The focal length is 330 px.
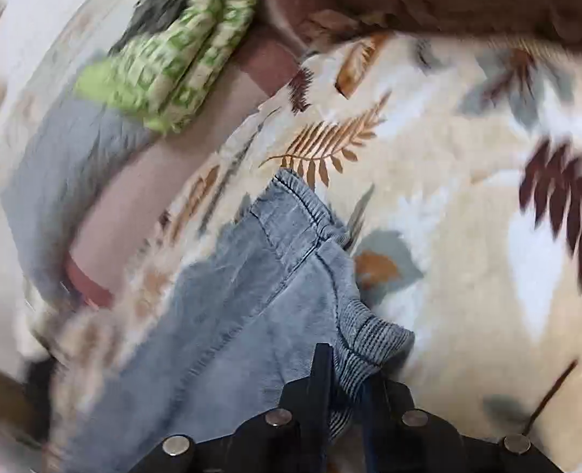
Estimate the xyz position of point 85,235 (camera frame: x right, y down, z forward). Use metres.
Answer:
(-0.529, -0.013, 0.735)

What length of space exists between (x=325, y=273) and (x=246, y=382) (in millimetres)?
101

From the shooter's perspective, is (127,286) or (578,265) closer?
(578,265)

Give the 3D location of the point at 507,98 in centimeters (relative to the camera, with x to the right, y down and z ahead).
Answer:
(16.9, -11.8, 21.2)

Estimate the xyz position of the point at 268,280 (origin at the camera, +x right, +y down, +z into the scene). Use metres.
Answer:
(-0.021, 0.040, 0.303)

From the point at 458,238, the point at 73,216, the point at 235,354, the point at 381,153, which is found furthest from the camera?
the point at 73,216

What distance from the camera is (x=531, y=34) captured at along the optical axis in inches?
8.77

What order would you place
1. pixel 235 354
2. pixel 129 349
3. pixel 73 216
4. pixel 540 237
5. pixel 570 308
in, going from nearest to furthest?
pixel 570 308 < pixel 540 237 < pixel 235 354 < pixel 129 349 < pixel 73 216

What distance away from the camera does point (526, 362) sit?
0.12 metres

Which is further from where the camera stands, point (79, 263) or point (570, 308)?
point (79, 263)

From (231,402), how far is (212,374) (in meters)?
0.05

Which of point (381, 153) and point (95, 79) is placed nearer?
point (381, 153)

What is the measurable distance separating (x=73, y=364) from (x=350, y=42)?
98.2 centimetres

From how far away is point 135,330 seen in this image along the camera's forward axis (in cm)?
51.2

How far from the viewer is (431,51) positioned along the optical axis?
0.33 meters

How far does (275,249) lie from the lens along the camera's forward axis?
32.0 centimetres

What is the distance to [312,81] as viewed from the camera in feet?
1.78

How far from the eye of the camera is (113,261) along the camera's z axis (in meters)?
0.76

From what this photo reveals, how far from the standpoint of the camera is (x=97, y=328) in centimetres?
74.8

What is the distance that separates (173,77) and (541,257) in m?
0.61

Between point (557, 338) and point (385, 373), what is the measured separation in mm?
100

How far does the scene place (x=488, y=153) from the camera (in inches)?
7.93

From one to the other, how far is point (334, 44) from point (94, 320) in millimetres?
873
